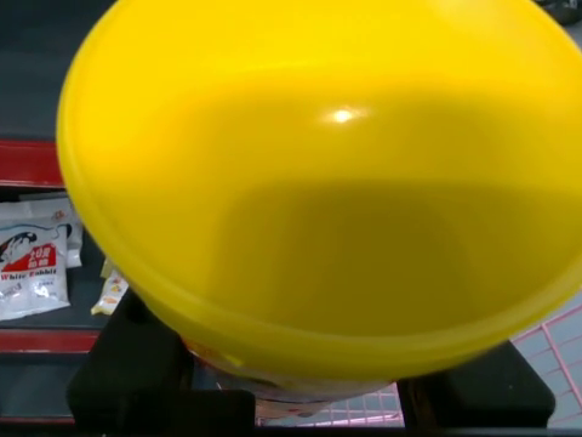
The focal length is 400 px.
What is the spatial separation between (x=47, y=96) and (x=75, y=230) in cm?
41.0

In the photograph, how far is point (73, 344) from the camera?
0.638m

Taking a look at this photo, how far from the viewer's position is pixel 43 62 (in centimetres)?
39.3

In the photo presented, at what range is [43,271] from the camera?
25.29 inches

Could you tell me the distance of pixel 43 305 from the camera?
2.064 ft

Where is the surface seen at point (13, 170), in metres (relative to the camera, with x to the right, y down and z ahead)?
(-0.239, -0.041, 0.320)

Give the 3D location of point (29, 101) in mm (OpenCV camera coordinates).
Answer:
(-244, -109, 347)

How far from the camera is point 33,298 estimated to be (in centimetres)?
62.7

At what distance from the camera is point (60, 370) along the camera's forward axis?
91.6 cm

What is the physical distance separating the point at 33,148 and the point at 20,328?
0.448 m

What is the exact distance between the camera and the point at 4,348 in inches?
24.67

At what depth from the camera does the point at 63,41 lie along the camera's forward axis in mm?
426

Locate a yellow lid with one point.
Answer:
[340, 182]
